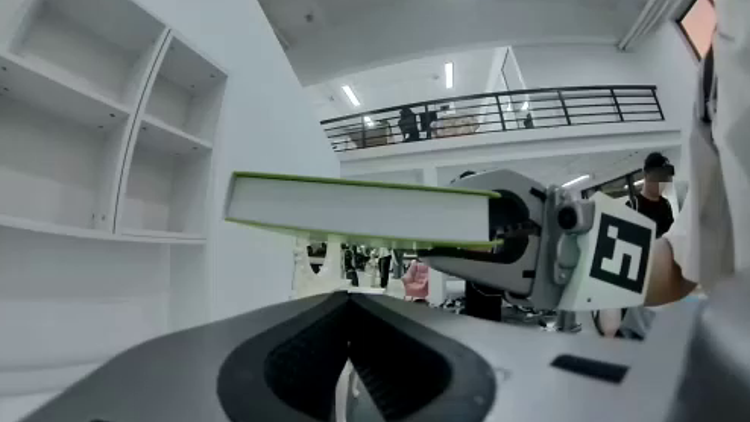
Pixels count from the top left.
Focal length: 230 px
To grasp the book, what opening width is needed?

3.0 centimeters

